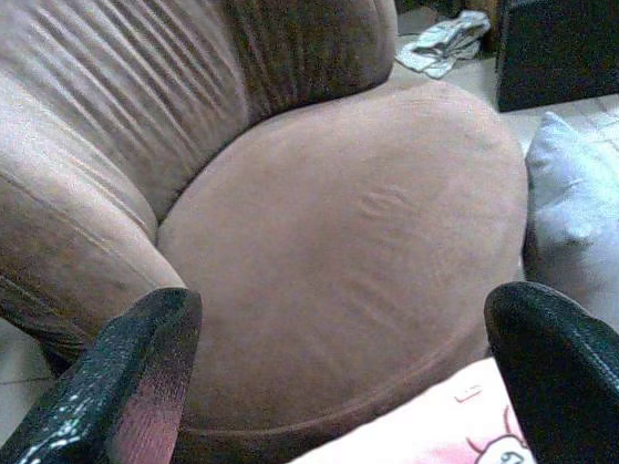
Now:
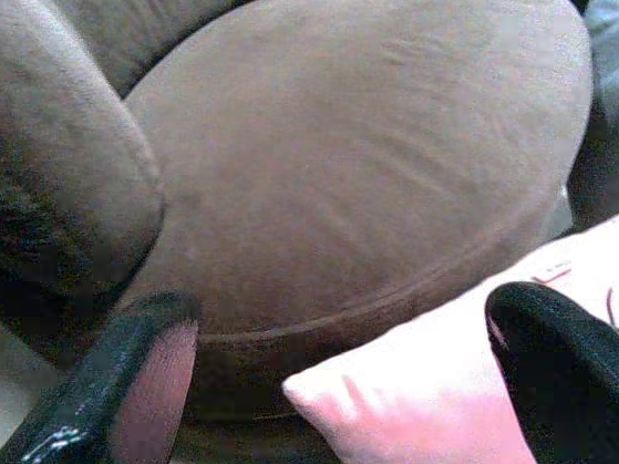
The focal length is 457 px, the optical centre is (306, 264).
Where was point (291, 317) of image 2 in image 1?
[286, 419]
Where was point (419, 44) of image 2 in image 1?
[387, 196]
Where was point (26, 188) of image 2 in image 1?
hidden
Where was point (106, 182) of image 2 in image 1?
hidden
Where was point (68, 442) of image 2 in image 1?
on the gripper
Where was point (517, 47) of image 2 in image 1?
[462, 197]
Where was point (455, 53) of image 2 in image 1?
[413, 205]
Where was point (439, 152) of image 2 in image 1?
[394, 295]
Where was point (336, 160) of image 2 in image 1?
[320, 299]
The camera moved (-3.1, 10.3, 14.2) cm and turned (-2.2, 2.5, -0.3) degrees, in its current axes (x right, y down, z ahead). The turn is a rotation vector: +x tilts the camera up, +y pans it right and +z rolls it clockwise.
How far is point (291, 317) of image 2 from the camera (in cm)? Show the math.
Match in image 1: (286, 419)
Lens distortion: small
With the camera's turn undone = (286, 419) rotated by (2.2, -2.5, 0.3) degrees = (266, 400)
Shift in y = 400 - 317 = 83 px
Pixels from centre = 400 - 264 = 136 px
Depth = (focal length × move down - pixels from centre × move ahead) / shift = (457 × 10.3 - 136 × 14.2) / 83 = (4707.1 - 1931.2) / 83 = 2775.9 / 83 = 33.4 cm
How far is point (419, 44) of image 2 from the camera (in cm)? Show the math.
Match in image 1: (387, 196)
Lens distortion: small
With the camera's turn undone = (387, 196) rotated by (2.2, -2.5, 0.3) degrees = (367, 179)
Shift in y = 179 - 44 = 135 px
Pixels from centre = 179 - 264 = -85 px
Depth = (focal length × move down - pixels from centre × move ahead) / shift = (457 × 10.3 - (-85) × 14.2) / 135 = (4707.1 - (-1207)) / 135 = 5914.1 / 135 = 43.8 cm
